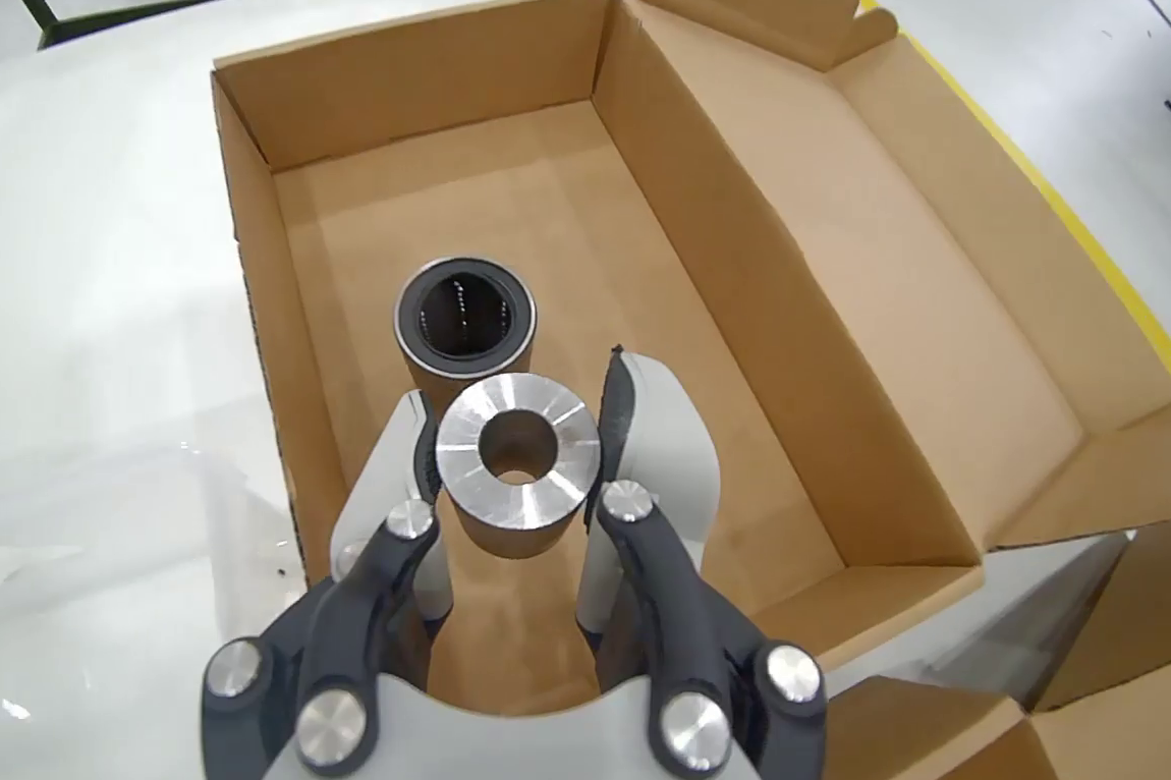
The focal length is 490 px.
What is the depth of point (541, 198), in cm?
27.4
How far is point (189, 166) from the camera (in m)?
0.28
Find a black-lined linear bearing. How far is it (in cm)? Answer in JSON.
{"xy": [462, 324], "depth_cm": 19.2}
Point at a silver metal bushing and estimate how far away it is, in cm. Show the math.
Position in the image: (516, 502)
Endpoints: (450, 498), (594, 424)
Span in pixels = √((594 − 450)² + (498 − 424)²) = 162 px
Physical span ≈ 3.6 cm
Distance = focal length × physical span ÷ span in pixels = 490 × 3.6 ÷ 162 = 10.9 cm
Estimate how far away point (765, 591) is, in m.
0.21
